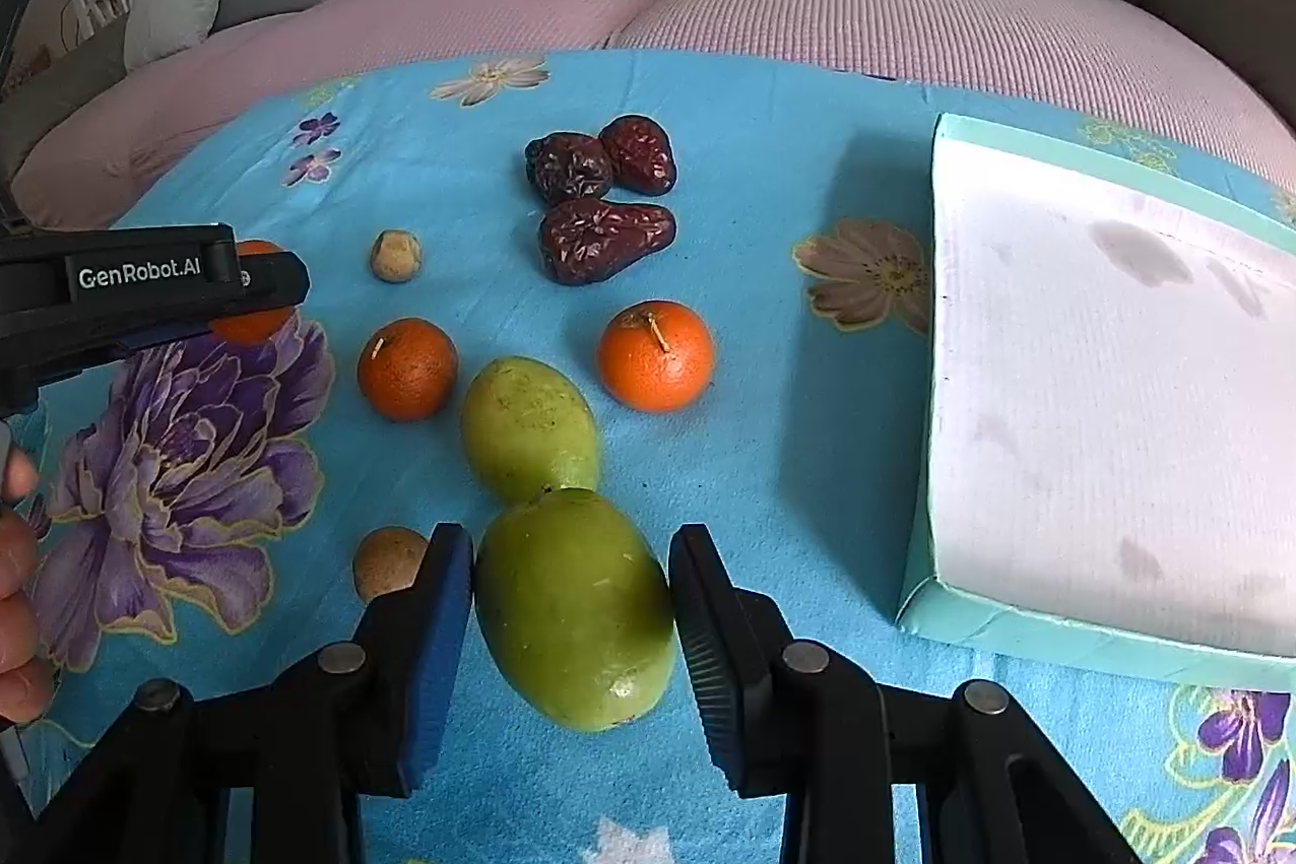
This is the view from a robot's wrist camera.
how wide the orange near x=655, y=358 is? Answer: Roughly 35 millimetres.
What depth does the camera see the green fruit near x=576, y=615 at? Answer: Around 105 millimetres.
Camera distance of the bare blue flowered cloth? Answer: Estimated at 206 millimetres.
